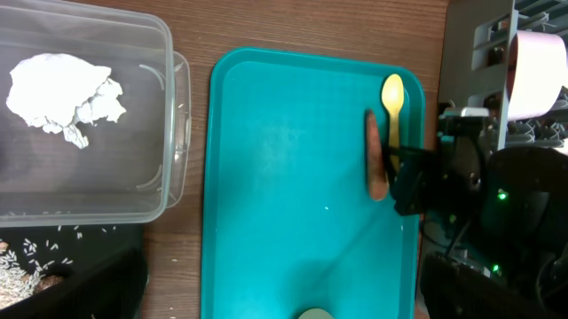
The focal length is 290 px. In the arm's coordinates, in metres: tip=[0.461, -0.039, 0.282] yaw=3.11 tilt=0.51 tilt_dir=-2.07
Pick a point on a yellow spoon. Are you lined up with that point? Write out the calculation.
Yellow spoon: at (393, 88)
Where the gripper would land: (228, 184)
Error right in the image: about 0.226 m
Error up in the image: about 0.136 m
Image right, in the arm's axes = (cos(yaw), sin(yaw)) = (cos(3.11), sin(3.11)) = (-1.000, 0.032)
Image up, in the arm's axes = (-sin(yaw), cos(yaw)) = (-0.032, -1.000)
Move = error right * image right + error up * image up = 0.226 * (-1.000, 0.032) + 0.136 * (-0.032, -1.000) = (-0.230, -0.129) m
New position = tip + move = (0.461, -0.039) + (-0.230, -0.129) = (0.231, -0.168) m
Distance to move = sqrt((-0.230)^2 + (-0.129)^2) = 0.264 m
Lined up (within 0.02 m)? 0.264 >= 0.02, so no
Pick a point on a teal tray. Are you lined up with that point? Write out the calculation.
Teal tray: at (311, 246)
Where the gripper would land: (228, 184)
Error right in the image: about 0.113 m
Error up in the image: about -0.086 m
Image right, in the arm's axes = (cos(yaw), sin(yaw)) = (cos(3.11), sin(3.11)) = (-1.000, 0.032)
Image up, in the arm's axes = (-sin(yaw), cos(yaw)) = (-0.032, -1.000)
Move = error right * image right + error up * image up = 0.113 * (-1.000, 0.032) + (-0.086) * (-0.032, -1.000) = (-0.110, 0.090) m
New position = tip + move = (0.461, -0.039) + (-0.110, 0.090) = (0.351, 0.051) m
Distance to move = sqrt((-0.110)^2 + 0.090^2) = 0.142 m
Lined up (within 0.02 m)? 0.142 >= 0.02, so no
